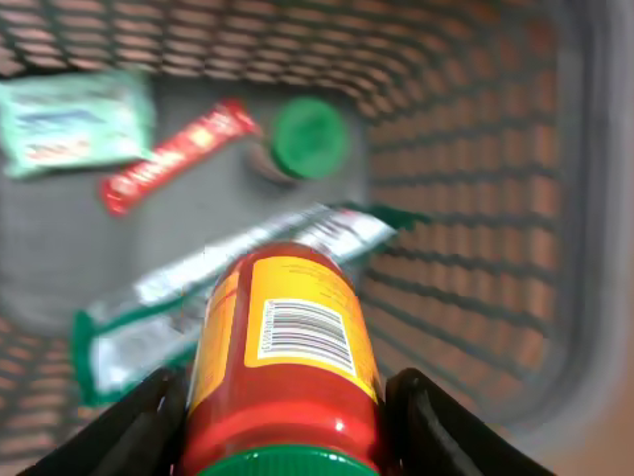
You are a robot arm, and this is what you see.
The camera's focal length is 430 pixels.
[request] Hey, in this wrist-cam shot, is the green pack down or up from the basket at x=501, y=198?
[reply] up
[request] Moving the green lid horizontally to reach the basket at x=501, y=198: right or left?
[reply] right
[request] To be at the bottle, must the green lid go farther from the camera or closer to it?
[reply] closer
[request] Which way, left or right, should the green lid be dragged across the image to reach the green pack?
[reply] left
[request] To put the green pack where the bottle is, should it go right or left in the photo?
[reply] right
